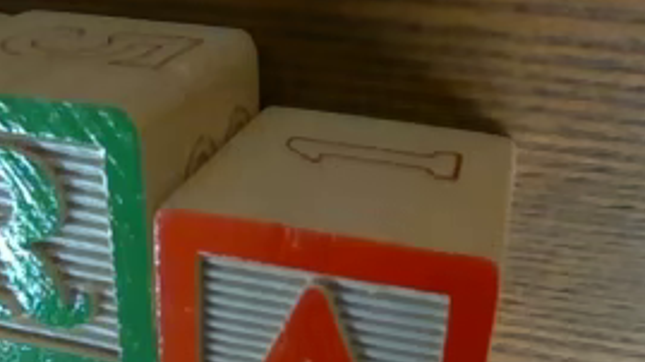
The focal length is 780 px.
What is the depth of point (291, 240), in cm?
6.5
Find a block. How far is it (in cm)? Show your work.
Position in the image: (329, 233)
Opposite edges: (159, 288), (489, 333)
Size in pixels = sqrt((489 - 159)**2 + (333 - 288)**2) = 333 px
Physical size ~ 2.9 cm
Depth = focal length * physical size / size in pixels = 780 * 2.9 / 333 = 6.8 cm
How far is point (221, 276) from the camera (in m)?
0.07
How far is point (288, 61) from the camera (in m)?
0.09
